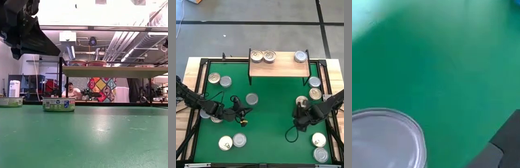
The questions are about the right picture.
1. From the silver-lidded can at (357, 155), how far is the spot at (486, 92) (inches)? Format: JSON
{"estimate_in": 5.2}
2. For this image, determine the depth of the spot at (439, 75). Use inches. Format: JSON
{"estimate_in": 11.7}
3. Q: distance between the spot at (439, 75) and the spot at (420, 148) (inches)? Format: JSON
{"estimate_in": 4.5}
